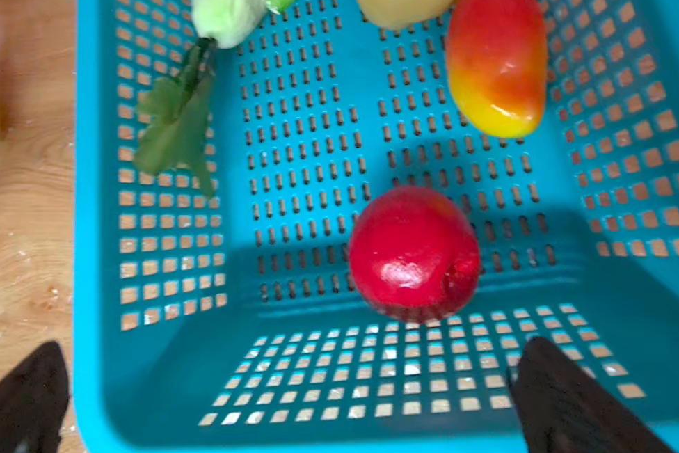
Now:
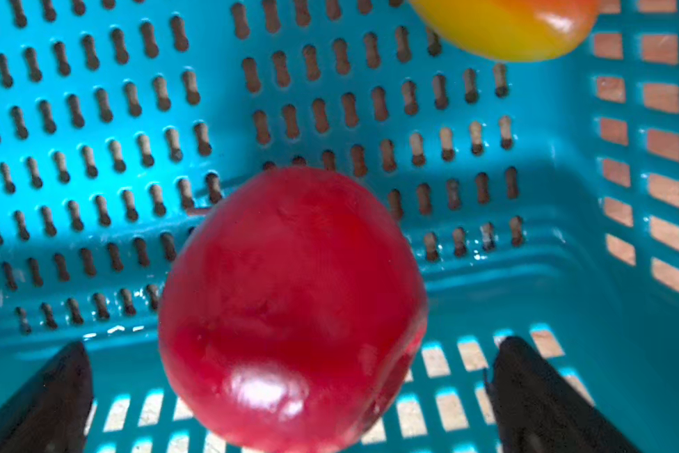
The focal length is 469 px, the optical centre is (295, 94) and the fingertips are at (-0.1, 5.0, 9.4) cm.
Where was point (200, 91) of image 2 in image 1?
[365, 167]
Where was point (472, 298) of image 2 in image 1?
[524, 292]
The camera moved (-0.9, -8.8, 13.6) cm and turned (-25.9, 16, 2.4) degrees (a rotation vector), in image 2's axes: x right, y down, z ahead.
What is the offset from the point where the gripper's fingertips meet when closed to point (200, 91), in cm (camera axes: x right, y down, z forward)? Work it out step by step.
In image 1: (365, 167)
Lens distortion: small, but non-square pixels can throw off triangulation
Estimated depth: about 14.1 cm
Right of the camera = (x - centre x) * depth / focal length = (200 - 295) * 14.1 / 469 = -2.9 cm
Down from the camera = (y - centre y) * depth / focal length = (91 - 94) * 14.1 / 469 = -0.1 cm
Offset = (right, down, depth) - fingertips = (-2.9, -0.1, 14.1) - (-0.1, 5.0, 9.4) = (-2.8, -5.1, 4.7) cm
If I closed now, would that point be between the fingertips? no
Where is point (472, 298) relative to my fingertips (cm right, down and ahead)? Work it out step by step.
In image 1: (524, 292)
Lens distortion: small
Corrected for the turn = (524, 292) rotated by (25.9, -16, -2.4) degrees = (369, 56)
Disparity in y = 56 - 298 = -242 px
Pixels from centre = 56 - 94 = -38 px
Depth = (focal length * move down - pixels from centre * move ahead) / disparity = (469 * (-8.8) - (-38) * 13.6) / (-242) = (-4127.2 - (-516.8)) / (-242) = -3610.4 / (-242) = 14.9 cm
Right of the camera: about 5.6 cm
Down from the camera: about 6.1 cm
Offset = (right, down, depth) - fingertips = (5.6, 6.1, 14.9) - (-0.1, 5.0, 9.4) = (5.7, 1.1, 5.5) cm
If I closed now, would that point be between the fingertips? no
